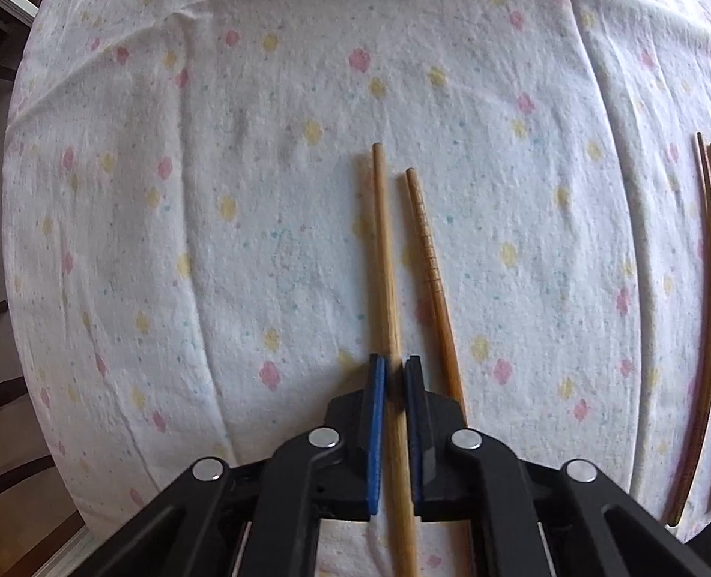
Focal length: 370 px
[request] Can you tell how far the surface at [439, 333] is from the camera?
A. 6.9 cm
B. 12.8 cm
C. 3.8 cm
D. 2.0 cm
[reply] B
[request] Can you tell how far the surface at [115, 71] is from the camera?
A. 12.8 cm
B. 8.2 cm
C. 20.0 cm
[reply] A
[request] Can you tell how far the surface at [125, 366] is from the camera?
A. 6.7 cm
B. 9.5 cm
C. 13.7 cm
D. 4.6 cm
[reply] C
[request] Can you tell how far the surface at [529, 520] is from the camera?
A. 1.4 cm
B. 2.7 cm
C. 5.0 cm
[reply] C
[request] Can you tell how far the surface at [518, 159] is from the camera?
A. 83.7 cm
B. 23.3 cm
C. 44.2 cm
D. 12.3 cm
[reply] D
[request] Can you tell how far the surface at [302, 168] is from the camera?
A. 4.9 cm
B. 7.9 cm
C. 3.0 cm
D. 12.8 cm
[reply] D
